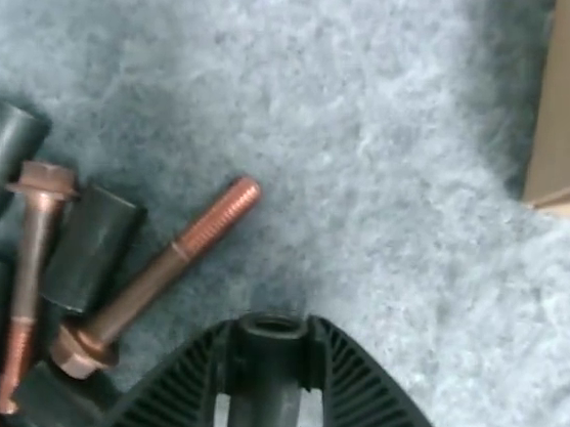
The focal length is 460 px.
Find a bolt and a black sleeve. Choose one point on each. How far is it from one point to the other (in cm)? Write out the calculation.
Bolt: pixel (162, 272), depth ≈ 12.9 cm
Black sleeve: pixel (264, 394), depth ≈ 11.1 cm
Gap in the image plane ≈ 4.1 cm
Depth gap = 12.9 - 11.1 = 1.8 cm
Distance = √(gap in the image plane² + depth gap²) = √(4.1² + 1.8²) = 4.5 cm
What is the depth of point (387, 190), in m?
0.13
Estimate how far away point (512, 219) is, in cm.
13.1
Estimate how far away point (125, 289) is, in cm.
13.0
